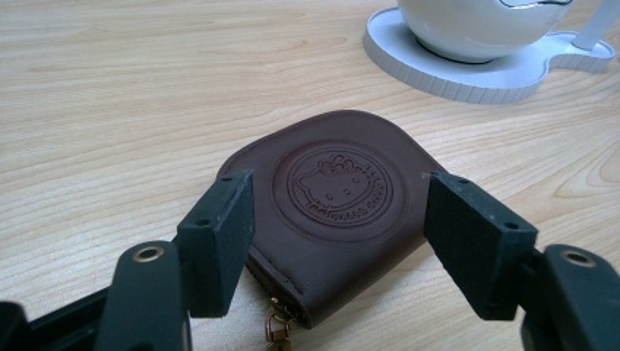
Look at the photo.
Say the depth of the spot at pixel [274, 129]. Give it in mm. It's about 210 millimetres away.
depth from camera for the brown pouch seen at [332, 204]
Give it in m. About 0.139 metres from the camera.
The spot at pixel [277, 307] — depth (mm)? Looks like 118 millimetres.
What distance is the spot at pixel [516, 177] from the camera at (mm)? 201 millimetres.
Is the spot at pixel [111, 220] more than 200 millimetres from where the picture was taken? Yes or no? No
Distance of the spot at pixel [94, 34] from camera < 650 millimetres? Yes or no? Yes
